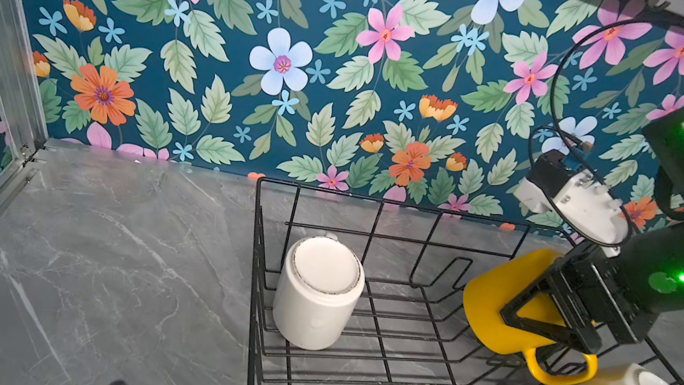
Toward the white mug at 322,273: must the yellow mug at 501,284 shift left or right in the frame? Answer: left
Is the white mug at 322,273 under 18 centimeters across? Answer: Yes
